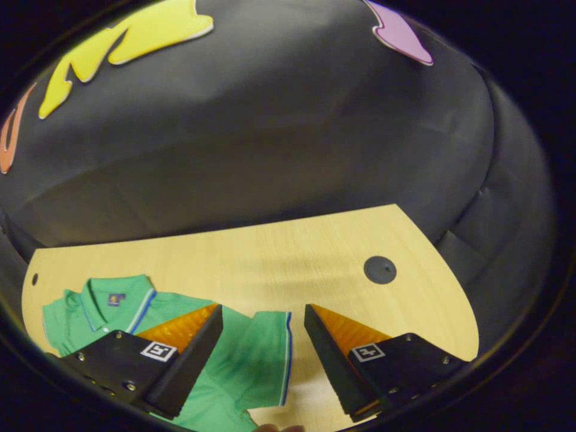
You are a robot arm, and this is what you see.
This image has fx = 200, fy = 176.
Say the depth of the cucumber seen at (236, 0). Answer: not in view
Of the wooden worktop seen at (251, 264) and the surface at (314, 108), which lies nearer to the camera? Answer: the surface at (314, 108)
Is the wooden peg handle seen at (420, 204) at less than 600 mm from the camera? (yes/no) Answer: not in the image
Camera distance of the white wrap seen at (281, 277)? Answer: no white wrap in this image
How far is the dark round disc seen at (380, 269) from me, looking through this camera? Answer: 260 mm
